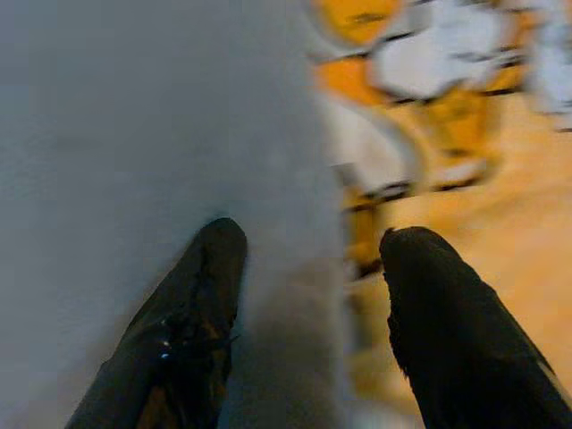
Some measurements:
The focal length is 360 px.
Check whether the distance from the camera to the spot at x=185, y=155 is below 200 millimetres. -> yes
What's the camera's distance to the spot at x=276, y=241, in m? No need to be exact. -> 0.12 metres
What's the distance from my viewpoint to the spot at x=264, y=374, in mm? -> 101 millimetres
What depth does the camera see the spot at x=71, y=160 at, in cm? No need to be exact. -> 9 centimetres
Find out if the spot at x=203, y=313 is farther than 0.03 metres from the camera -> yes
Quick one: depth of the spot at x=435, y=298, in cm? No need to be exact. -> 7 centimetres
